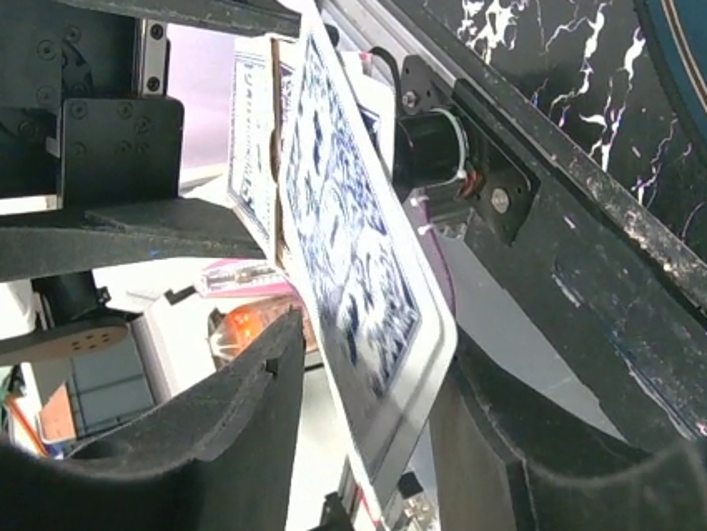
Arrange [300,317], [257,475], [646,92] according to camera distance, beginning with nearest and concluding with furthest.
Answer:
[257,475] < [300,317] < [646,92]

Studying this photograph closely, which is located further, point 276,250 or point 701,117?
point 701,117

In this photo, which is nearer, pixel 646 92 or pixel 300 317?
pixel 300 317

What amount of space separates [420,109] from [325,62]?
48.4cm

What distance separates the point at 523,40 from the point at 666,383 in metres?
0.26

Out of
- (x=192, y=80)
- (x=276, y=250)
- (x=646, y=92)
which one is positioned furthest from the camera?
(x=192, y=80)

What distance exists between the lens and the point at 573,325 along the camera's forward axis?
48.9cm

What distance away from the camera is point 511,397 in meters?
0.09

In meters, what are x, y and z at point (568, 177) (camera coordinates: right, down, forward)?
(0.154, -0.063, 0.461)

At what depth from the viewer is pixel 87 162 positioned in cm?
23.1

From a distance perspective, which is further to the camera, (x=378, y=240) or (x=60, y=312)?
(x=60, y=312)

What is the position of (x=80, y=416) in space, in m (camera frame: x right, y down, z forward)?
(-1.015, 0.563, 2.469)

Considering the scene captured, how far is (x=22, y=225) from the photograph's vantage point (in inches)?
8.31

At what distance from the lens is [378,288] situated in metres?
0.12

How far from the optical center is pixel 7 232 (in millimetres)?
208

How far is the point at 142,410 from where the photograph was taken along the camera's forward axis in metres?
2.53

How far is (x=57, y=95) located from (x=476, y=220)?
41.2cm

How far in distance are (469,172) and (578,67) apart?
147 millimetres

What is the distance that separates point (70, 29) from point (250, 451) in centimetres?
18.2

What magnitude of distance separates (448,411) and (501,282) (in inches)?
18.28

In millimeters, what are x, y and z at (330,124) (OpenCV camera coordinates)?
(-5, -29, 134)

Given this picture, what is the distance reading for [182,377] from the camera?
2631mm

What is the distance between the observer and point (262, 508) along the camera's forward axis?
95 mm
